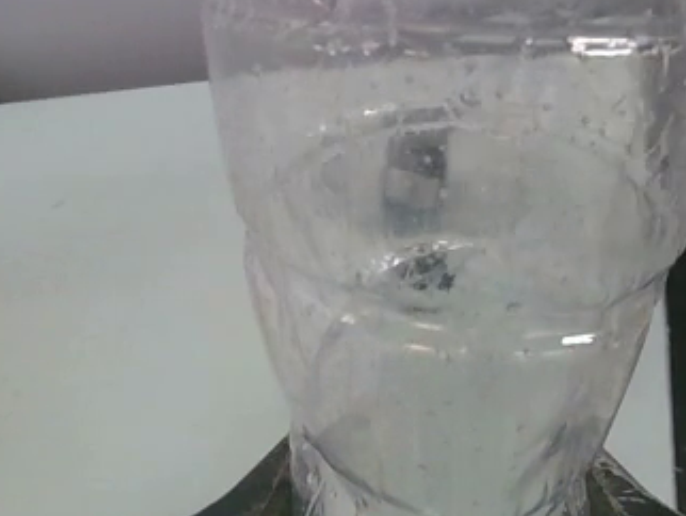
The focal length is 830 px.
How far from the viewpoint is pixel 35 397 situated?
1.757 feet

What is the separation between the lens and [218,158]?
693mm

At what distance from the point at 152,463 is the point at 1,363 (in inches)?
6.39

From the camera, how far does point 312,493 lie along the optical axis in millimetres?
115

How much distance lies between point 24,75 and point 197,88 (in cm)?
24.8

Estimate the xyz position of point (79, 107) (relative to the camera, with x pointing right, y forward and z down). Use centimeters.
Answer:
(-24.2, 83.3, -13.7)

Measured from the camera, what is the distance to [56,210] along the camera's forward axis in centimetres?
70.1

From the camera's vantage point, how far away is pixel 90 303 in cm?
59.4

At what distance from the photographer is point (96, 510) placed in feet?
1.482

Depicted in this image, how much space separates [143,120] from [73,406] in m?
0.331

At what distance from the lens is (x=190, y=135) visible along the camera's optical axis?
735mm

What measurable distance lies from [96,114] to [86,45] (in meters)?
0.120

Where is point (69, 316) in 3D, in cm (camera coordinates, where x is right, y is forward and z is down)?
(-18.3, 59.0, 4.1)

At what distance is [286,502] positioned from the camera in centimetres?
11.2

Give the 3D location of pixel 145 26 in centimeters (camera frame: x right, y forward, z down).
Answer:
(-18.7, 86.4, -22.1)

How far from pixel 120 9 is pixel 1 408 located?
1.506 ft

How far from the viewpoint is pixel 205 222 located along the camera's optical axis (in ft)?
2.070
